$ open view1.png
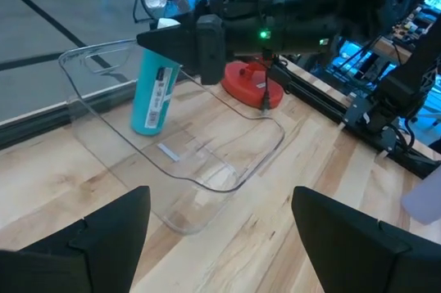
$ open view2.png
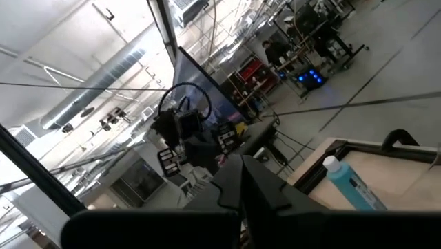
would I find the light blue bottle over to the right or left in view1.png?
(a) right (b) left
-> b
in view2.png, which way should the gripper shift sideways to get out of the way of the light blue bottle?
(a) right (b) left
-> b
